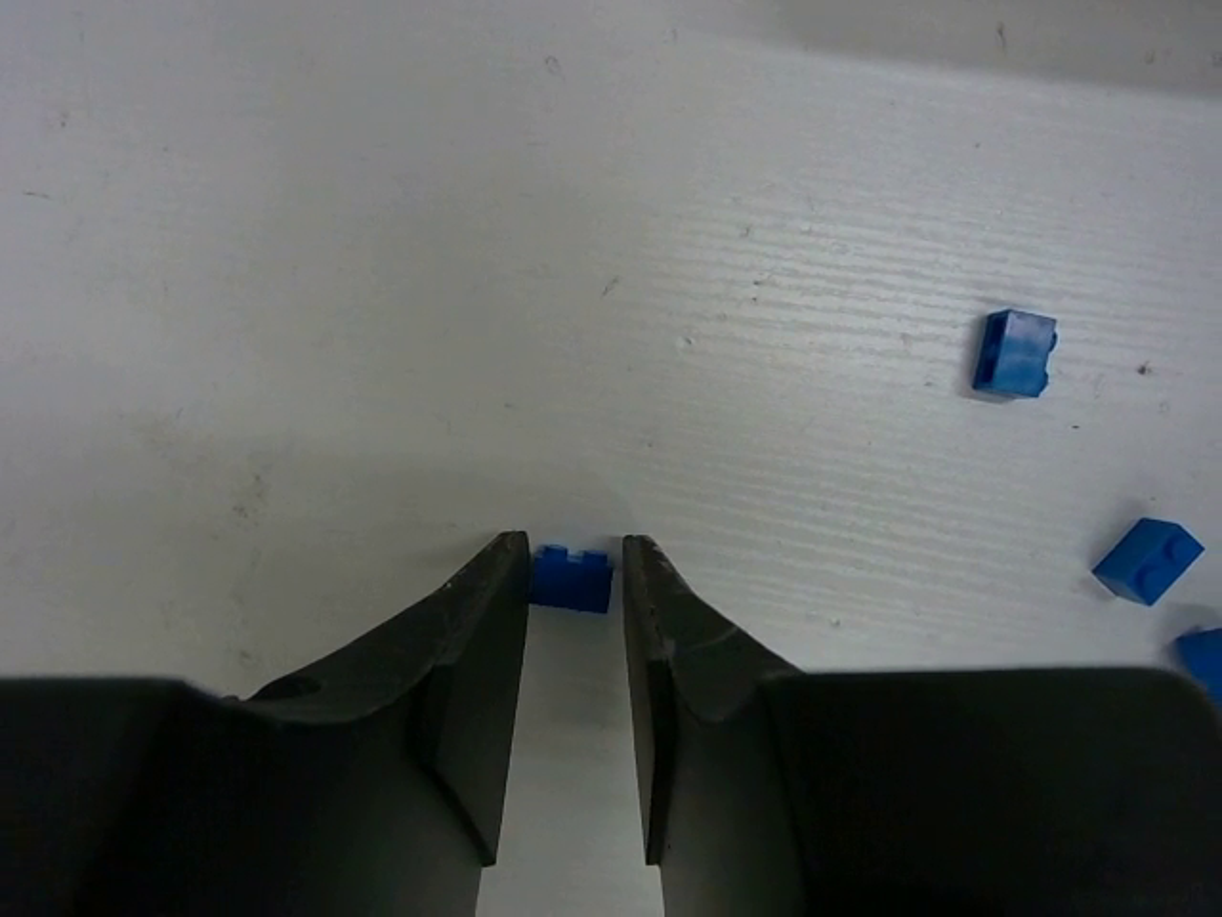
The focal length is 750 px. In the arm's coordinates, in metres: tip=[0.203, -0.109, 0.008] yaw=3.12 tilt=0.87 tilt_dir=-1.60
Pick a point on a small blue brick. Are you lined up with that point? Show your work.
Small blue brick: pixel (1156, 553)
Going straight down, the gripper lands at: (586, 549)
Gap right in the image ~ 0.112 m
Gap up in the image ~ -0.001 m
Image right, in the arm's axes = (cos(yaw), sin(yaw)) = (cos(3.12), sin(3.12)) = (-1.000, 0.022)
Image up, in the arm's axes = (-sin(yaw), cos(yaw)) = (-0.022, -1.000)
Move = gap right * image right + gap up * image up = 0.112 * (-1.000, 0.022) + (-0.001) * (-0.022, -1.000) = (-0.112, 0.003) m
New position = tip + move = (0.203, -0.109) + (-0.112, 0.003) = (0.091, -0.106) m
Length of the move = sqrt((-0.112)**2 + 0.003**2) = 0.112 m
Lined up (within 0.02 m)? 0.112 >= 0.02, so no
